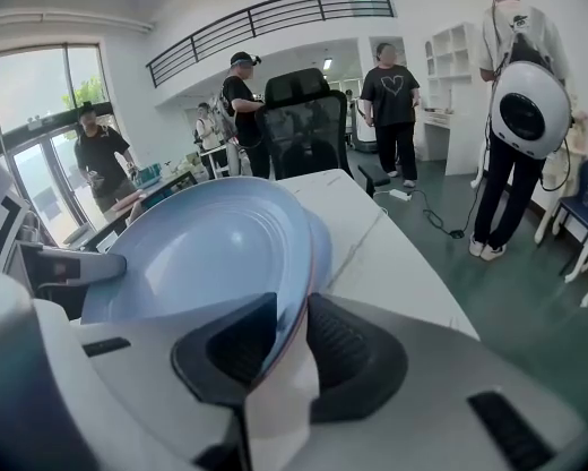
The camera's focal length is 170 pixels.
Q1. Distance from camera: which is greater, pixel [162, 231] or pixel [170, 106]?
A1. pixel [170, 106]

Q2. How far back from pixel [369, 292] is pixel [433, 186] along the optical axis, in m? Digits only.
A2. 1.41

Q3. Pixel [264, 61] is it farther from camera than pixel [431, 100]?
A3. Yes.

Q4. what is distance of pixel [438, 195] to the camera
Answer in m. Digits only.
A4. 1.44

